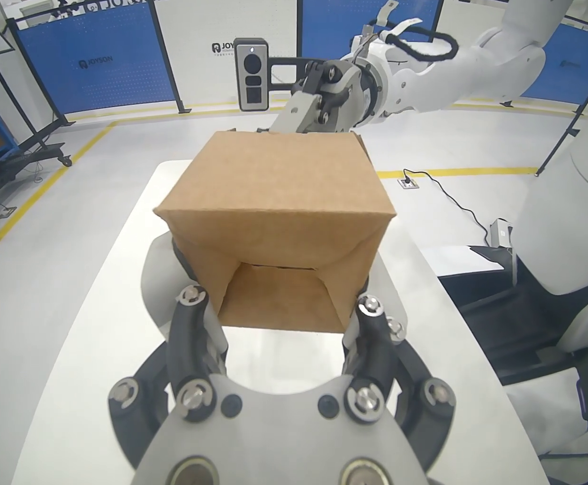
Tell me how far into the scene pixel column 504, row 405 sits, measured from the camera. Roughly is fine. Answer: 0.3 m.
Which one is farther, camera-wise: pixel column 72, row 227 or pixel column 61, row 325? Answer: Pixel column 72, row 227.
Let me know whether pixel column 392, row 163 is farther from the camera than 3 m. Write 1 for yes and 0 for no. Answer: 0
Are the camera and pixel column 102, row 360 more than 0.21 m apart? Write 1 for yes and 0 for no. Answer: 1
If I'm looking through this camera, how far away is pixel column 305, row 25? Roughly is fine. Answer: 2.3 m.
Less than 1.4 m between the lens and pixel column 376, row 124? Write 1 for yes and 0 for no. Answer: 0
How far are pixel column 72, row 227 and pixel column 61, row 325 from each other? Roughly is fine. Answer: 0.7 m.
